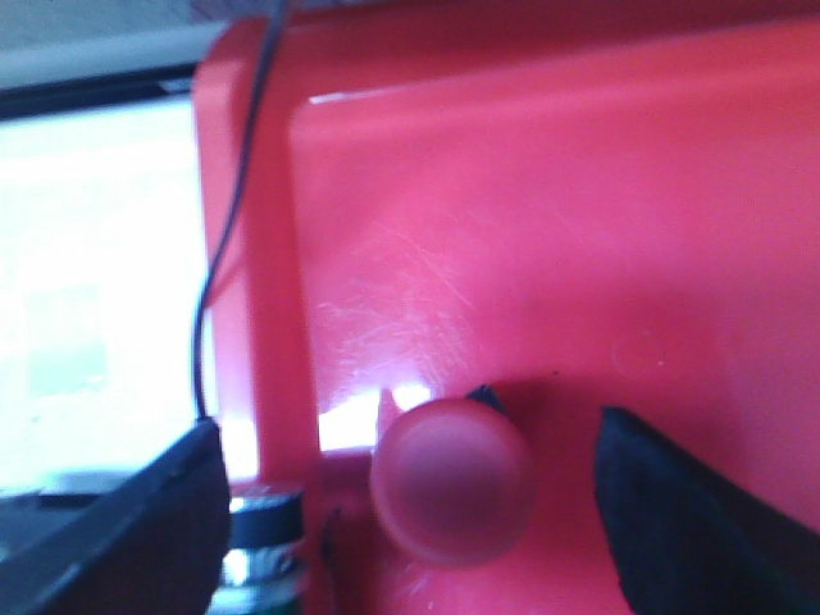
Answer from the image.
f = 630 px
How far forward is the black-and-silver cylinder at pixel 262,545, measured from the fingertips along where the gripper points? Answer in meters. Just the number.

0.022

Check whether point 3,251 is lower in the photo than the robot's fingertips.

no

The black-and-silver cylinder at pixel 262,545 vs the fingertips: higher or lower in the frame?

lower

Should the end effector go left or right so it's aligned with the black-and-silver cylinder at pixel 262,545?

left

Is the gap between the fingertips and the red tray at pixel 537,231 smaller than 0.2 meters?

yes

